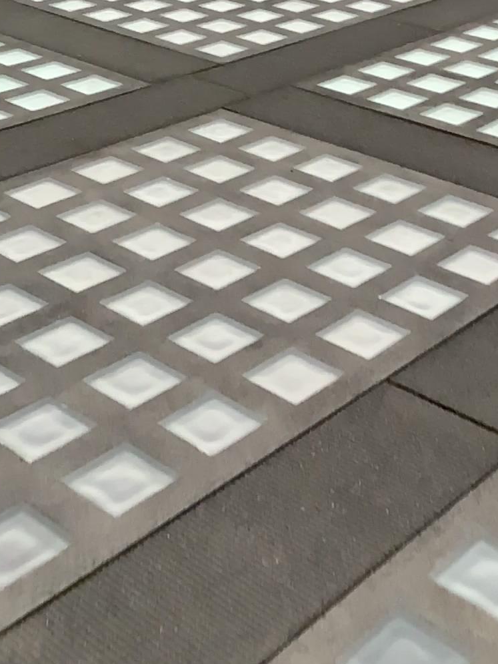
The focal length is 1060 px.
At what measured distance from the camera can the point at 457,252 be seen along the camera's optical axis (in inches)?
124

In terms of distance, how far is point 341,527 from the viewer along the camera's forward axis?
2.09 meters

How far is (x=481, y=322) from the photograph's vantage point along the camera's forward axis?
2.78 m

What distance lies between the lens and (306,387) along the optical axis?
8.32 ft

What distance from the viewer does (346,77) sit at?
15.0ft

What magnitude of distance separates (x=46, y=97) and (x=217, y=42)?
996 mm

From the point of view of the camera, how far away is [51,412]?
2481 mm

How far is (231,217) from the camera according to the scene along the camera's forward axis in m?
3.40

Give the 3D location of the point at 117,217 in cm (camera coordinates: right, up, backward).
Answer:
(-42, 36, -341)

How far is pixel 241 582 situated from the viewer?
1970mm

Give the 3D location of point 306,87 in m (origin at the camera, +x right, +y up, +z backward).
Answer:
(0.24, 1.03, -4.49)

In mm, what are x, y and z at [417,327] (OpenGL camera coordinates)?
(440, 12, -2759)

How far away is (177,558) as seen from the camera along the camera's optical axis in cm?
204

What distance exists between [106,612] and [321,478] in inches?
22.0
